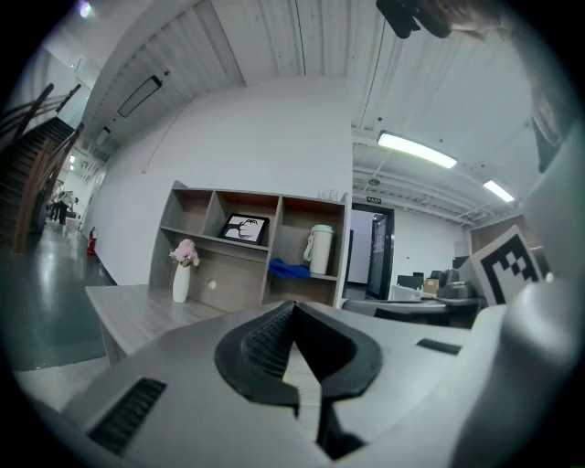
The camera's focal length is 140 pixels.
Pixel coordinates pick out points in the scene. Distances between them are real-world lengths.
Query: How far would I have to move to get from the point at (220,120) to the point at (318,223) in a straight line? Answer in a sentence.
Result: The direct distance between the point at (220,120) and the point at (318,223) works out to 1.235 m.
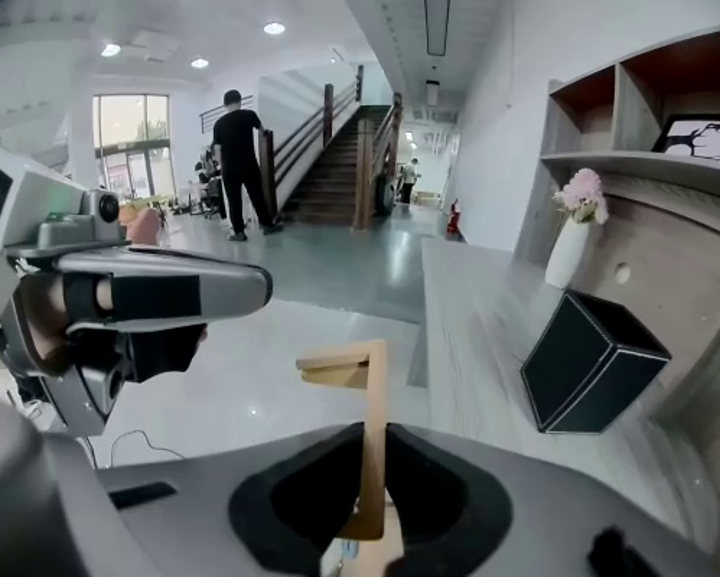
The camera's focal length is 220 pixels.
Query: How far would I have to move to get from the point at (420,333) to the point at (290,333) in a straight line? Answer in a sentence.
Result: The direct distance between the point at (420,333) and the point at (290,333) works out to 0.805 m.
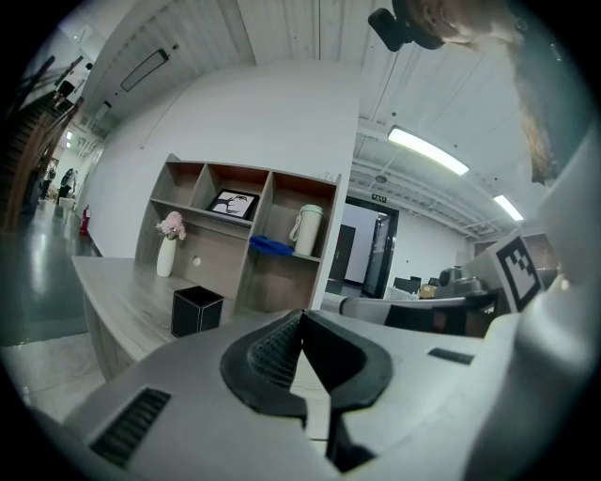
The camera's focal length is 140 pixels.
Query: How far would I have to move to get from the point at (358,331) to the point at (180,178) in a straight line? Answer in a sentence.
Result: The direct distance between the point at (358,331) and the point at (180,178) works out to 0.993 m.
